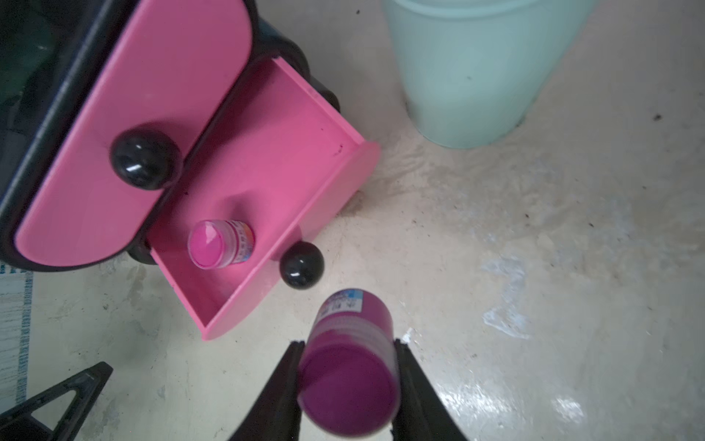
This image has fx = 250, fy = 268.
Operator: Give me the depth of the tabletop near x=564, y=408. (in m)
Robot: 0.18 m
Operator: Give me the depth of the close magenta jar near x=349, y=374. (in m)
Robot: 0.07 m
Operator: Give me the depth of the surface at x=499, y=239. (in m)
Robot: 0.20 m
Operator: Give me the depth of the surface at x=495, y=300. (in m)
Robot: 0.20 m
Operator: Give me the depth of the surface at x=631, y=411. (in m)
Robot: 0.17 m
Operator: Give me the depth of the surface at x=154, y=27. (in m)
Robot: 0.11 m
